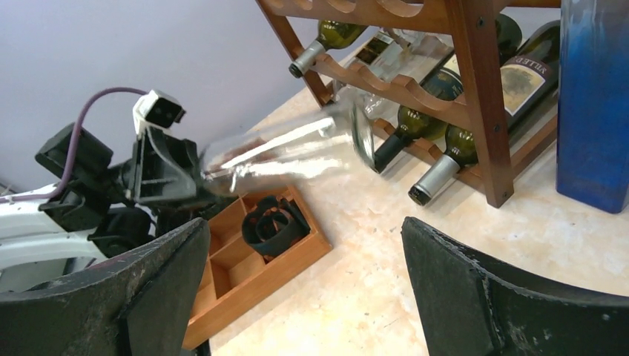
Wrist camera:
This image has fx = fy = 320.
(1) Someone who gets it wrong says the green wine bottle located at (529, 72) is on which side of the gripper in the camera view, left or right?
Solution: Left
(2) Which image half, left or right, should the arm drop a lid in so it shares a side with the part of the wine rack located at (461, 18)?
Solution: Right
(3) Suppose a half-photo thumbnail must include the green wine bottle located at (529, 72). Which half, right or left, should it show?
Solution: Right
(4) If a crop mistakenly cut the blue bottle located at (593, 136) out of the photo, which half was kept, left or right?
Solution: Left
